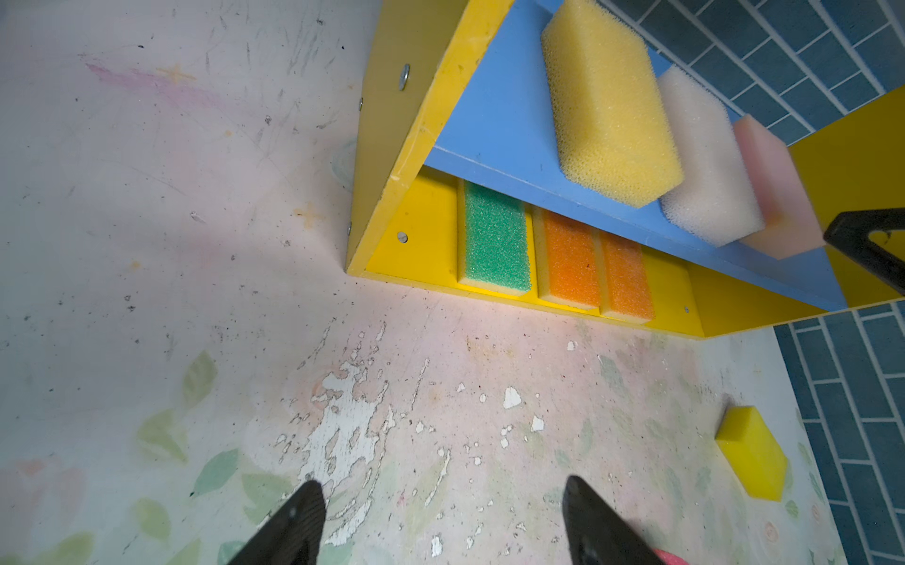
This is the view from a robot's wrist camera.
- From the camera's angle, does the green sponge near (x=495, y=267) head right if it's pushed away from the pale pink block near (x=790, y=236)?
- No.
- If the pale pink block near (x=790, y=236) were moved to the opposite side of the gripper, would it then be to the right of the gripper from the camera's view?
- No.
